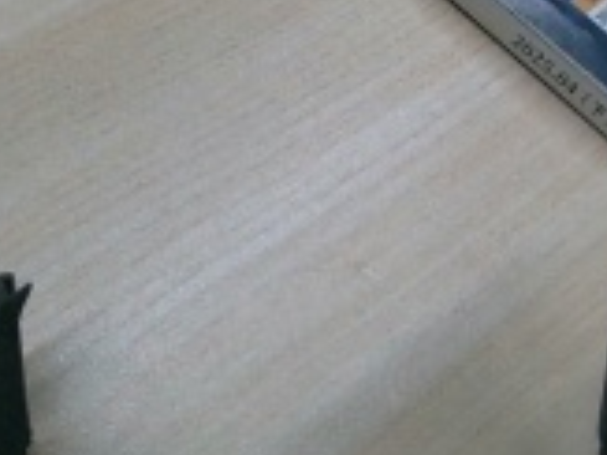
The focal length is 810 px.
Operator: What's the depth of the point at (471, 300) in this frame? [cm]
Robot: approx. 12.1 centimeters
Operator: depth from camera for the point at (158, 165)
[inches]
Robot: approx. 4.8 inches
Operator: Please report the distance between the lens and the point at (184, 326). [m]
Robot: approx. 0.113 meters
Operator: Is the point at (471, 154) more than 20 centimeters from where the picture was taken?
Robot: no
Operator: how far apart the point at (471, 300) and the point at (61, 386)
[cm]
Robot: approx. 6.0 centimeters
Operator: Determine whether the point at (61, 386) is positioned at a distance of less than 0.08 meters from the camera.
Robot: no
